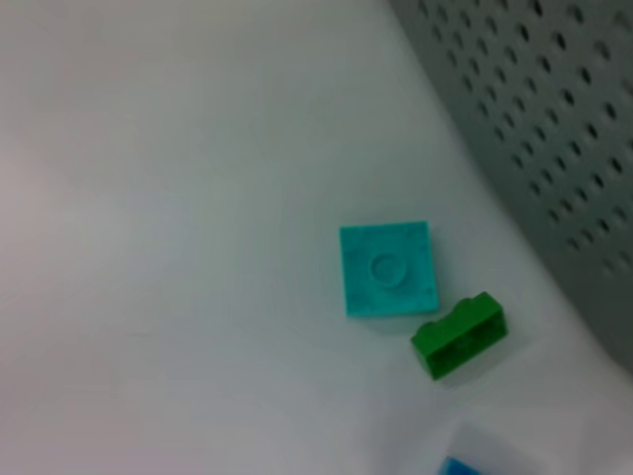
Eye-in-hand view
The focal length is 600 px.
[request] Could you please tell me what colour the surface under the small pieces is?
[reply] The surface is white or pale grey.
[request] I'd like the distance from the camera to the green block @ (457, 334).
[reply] Roughly 20.1 cm.
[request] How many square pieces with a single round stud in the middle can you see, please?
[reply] There is one square piece with a round stud in the middle.
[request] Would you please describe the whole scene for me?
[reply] A few small toy-brick-like pieces in teal, green and blue lie on a pale surface, with the blue one cut off at the bottom edge. A grey panel full of small dark holes slants across the upper right.
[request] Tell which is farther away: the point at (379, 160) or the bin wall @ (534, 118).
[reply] The point at (379, 160).
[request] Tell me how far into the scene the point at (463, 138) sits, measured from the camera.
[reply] Roughly 23.5 cm.
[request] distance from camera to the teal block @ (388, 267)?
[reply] Roughly 21.2 cm.
